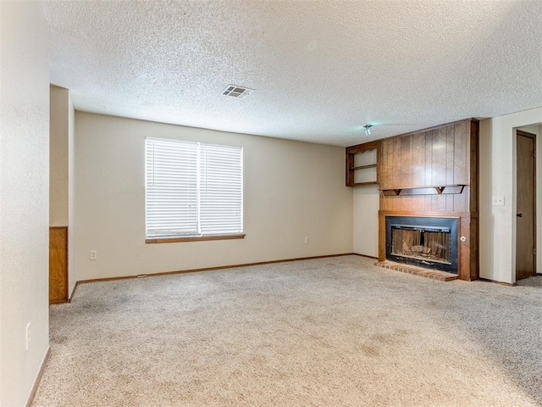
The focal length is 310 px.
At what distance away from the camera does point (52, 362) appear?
2068 mm

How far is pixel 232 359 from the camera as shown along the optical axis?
2.12m

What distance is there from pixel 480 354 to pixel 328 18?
2.55 meters

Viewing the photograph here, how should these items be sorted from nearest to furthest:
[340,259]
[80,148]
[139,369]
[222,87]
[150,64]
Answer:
1. [139,369]
2. [150,64]
3. [222,87]
4. [80,148]
5. [340,259]

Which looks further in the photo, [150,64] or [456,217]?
[456,217]

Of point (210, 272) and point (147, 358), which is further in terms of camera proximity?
point (210, 272)

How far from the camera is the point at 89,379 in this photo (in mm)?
1880

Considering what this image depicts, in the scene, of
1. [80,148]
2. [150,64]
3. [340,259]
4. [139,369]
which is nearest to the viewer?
[139,369]

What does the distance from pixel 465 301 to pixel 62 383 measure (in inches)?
147

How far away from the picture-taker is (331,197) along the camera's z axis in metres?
6.45

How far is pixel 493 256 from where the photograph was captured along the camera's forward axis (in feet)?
14.2

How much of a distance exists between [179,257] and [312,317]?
2.65 m

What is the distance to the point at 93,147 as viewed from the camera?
428 centimetres

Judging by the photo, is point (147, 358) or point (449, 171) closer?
point (147, 358)

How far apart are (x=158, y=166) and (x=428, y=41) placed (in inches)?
150

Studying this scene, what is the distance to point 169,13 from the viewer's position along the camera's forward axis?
2.02 m

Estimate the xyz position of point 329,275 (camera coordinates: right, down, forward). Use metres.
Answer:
(0.88, 1.08, 4.71)

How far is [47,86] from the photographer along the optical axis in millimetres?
2158

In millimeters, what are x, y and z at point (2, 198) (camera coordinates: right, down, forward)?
(-1085, -19, 1261)

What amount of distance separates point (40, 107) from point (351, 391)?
252cm

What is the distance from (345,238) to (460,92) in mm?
3799

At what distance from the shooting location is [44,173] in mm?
2031

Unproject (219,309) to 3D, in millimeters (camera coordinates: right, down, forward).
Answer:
(-513, 1064, 3119)
